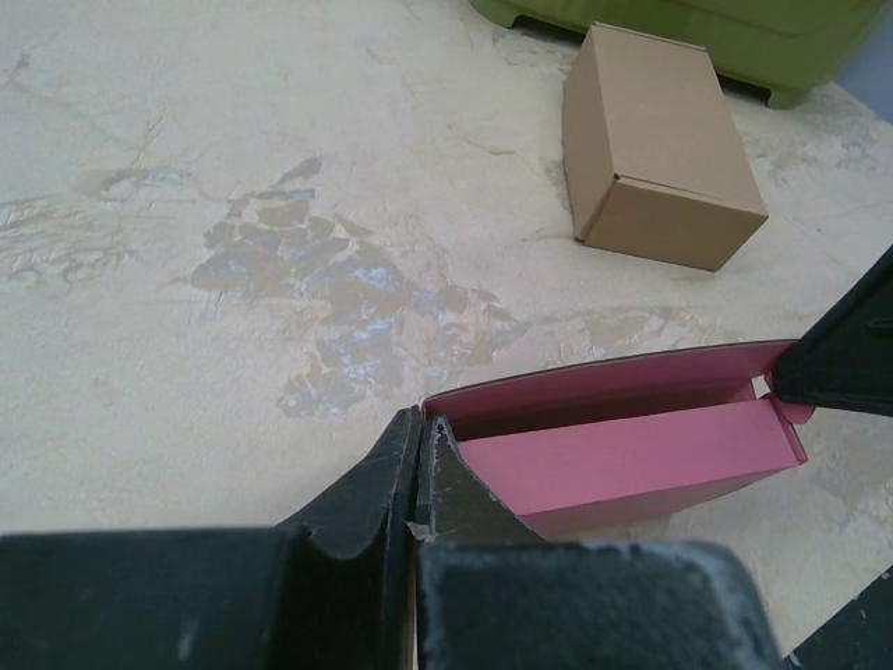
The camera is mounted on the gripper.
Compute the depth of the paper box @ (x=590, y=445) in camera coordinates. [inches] 6.3 inches
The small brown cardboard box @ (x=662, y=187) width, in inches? 4.9 inches
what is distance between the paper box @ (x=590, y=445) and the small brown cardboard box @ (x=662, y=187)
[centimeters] 19.1 centimeters
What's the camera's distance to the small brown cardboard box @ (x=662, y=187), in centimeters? 29.5 centimeters
